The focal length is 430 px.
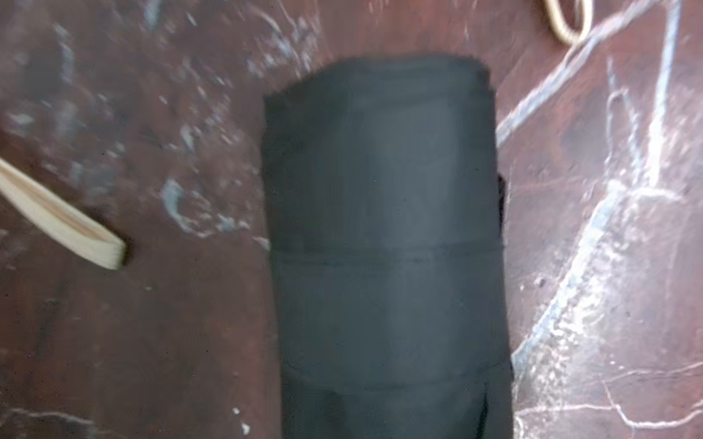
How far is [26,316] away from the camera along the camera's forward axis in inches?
6.54

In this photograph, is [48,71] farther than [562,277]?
Yes

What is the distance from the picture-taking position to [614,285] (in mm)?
126

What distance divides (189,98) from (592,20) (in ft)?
0.414

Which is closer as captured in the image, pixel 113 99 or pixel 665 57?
pixel 665 57

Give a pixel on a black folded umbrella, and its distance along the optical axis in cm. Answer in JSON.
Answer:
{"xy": [384, 288], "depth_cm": 9.3}

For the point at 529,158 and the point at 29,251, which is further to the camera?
the point at 29,251

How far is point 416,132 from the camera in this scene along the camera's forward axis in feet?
0.311

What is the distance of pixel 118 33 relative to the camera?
0.511 ft

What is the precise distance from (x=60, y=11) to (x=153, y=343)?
0.105 meters

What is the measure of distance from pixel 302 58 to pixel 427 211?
0.074 metres

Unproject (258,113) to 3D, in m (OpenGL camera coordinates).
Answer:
(-0.028, 0.031, -0.148)

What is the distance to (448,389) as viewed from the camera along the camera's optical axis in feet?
0.306

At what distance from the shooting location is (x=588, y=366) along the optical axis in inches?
5.06

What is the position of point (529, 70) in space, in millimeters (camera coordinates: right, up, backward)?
(55, 42, -131)

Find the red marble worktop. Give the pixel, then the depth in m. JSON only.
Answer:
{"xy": [693, 288], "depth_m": 0.122}

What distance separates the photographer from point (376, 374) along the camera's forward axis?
9.4 cm

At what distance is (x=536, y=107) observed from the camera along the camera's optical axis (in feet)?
0.428

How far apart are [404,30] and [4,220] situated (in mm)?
148
